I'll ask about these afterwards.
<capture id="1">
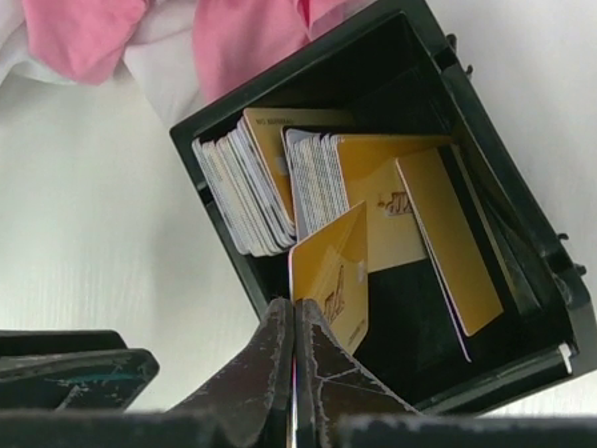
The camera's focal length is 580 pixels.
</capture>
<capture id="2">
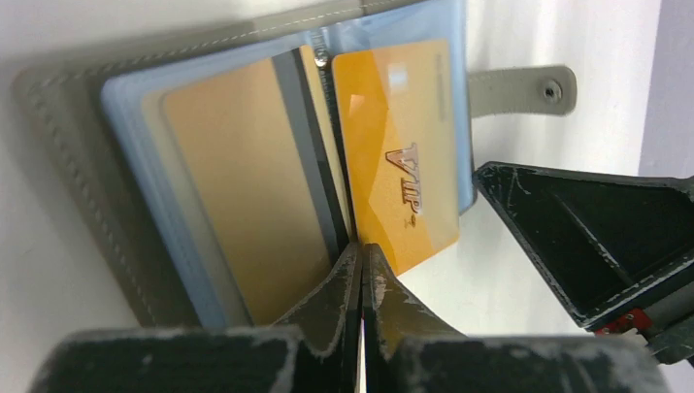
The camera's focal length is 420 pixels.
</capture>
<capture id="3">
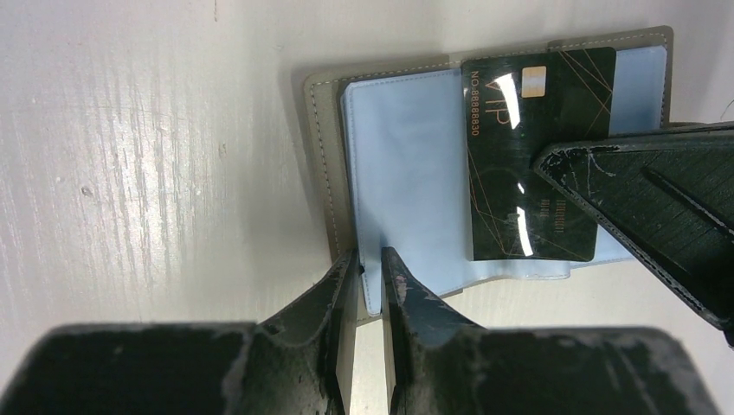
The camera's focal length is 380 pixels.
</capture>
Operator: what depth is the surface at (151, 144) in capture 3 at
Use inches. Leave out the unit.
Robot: 4.7
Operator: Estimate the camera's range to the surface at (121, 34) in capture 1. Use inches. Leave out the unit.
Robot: 12.3
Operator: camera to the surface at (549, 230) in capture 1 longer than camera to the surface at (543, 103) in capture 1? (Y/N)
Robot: N
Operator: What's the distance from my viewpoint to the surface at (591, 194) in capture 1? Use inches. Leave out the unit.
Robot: 11.1
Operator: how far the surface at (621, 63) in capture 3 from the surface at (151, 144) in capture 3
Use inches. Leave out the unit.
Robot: 6.8
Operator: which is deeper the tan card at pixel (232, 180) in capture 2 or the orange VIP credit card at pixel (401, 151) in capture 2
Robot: orange VIP credit card
